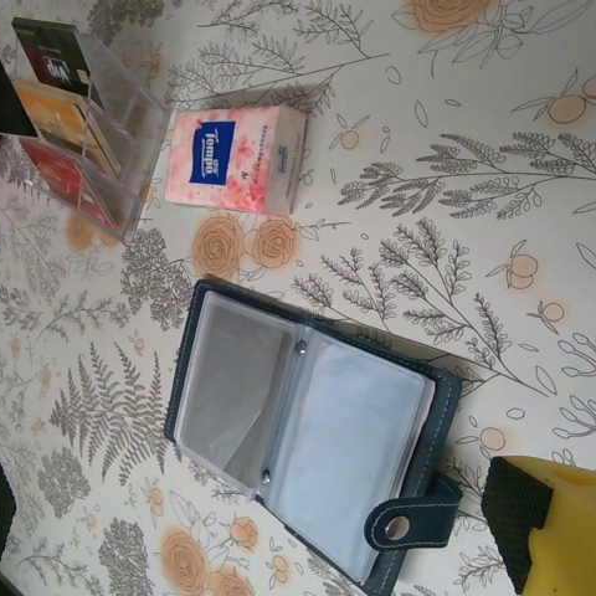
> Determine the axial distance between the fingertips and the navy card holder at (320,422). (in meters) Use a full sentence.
The axial distance from the jaws to the navy card holder at (320,422) is 0.111 m.
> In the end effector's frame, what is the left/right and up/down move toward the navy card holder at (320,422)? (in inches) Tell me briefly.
Go 1.4 in right and 3.1 in down.
